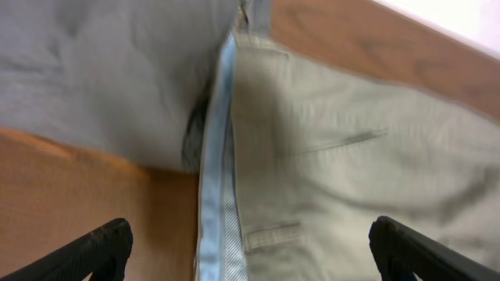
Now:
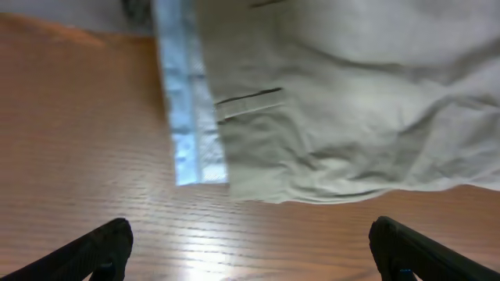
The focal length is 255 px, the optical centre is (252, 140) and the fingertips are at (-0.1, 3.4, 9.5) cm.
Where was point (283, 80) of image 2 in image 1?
[300, 215]
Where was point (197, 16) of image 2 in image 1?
[233, 158]
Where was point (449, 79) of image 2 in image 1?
[440, 221]
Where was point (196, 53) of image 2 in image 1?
[229, 188]
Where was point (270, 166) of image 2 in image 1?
out of view
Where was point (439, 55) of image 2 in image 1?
[425, 200]
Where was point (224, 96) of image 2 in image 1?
[253, 227]
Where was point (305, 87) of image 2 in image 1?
[319, 222]
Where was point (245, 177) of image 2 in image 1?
out of view
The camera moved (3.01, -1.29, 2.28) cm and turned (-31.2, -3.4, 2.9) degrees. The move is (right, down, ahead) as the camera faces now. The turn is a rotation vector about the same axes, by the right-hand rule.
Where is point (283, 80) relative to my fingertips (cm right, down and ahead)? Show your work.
Match in image 1: (300, 215)
Lens distortion: small
Corrected for the turn = (300, 215) rotated by (31.2, 3.4, -2.9) degrees = (316, 70)
Disparity in x = 316 - 283 = 33 px
Pixels from centre = 316 - 252 = 64 px
Depth = (focal length * move right - pixels from centre * move ahead) / disparity = (255 * 3.01 - 64 * 2.28) / 33 = (767.55 - 145.92) / 33 = 621.63 / 33 = 18.8 cm
Right of the camera = (x - centre x) * depth / focal length = (283 - 252) * 18.8 / 255 = 2.3 cm
Down from the camera = (y - centre y) * depth / focal length = (80 - 140) * 18.8 / 255 = -4.4 cm
From the fingertips = (right, down, depth) - fingertips = (2.3, -4.4, 18.8) - (-0.1, 3.4, 9.5) = (2.4, -7.8, 9.3) cm
Between the fingers? no
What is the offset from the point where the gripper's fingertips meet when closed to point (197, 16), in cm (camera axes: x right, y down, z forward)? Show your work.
Match in image 1: (233, 158)
Lens distortion: small
Corrected for the turn = (233, 158) rotated by (31.2, 3.4, -2.9) degrees = (244, 10)
Disparity in x = 244 - 197 = 47 px
Pixels from centre = 244 - 252 = -8 px
Depth = (focal length * move right - pixels from centre * move ahead) / disparity = (255 * 3.01 - (-8) * 2.28) / 47 = (767.55 - (-18.24)) / 47 = 785.79 / 47 = 16.7 cm
Right of the camera ≈ -3.6 cm
Down from the camera ≈ -8.3 cm
From the fingertips = (right, down, depth) - fingertips = (-3.6, -8.3, 16.7) - (-0.1, 3.4, 9.5) = (-3.5, -11.7, 7.2) cm
Between the fingers? no
